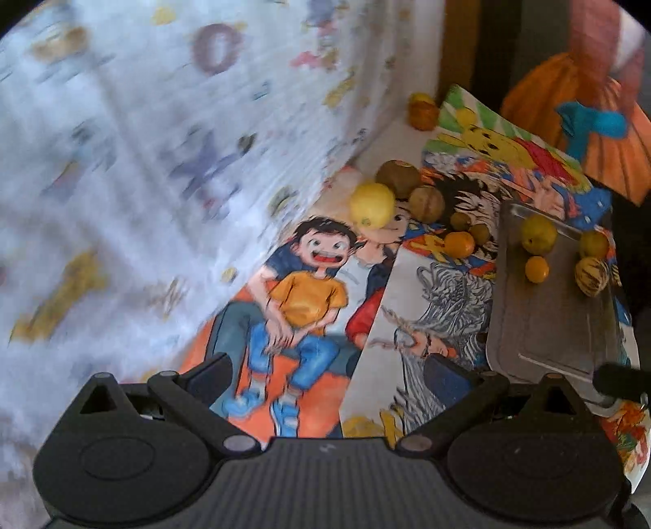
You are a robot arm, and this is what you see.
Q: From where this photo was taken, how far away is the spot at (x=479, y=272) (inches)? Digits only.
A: 12.6
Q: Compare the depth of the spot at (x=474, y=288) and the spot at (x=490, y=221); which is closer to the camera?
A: spot at (x=474, y=288)
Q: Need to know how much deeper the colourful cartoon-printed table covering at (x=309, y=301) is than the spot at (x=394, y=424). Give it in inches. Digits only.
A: 3.1
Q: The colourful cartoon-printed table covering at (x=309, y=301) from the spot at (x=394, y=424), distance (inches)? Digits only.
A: 5.7
